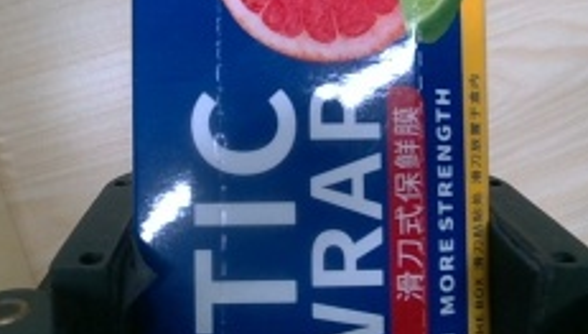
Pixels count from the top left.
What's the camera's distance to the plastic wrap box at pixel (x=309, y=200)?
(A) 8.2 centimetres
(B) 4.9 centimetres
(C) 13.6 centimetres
A
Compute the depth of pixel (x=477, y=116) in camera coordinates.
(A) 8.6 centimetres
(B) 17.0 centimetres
A
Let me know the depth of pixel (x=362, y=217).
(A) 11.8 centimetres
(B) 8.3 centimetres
B
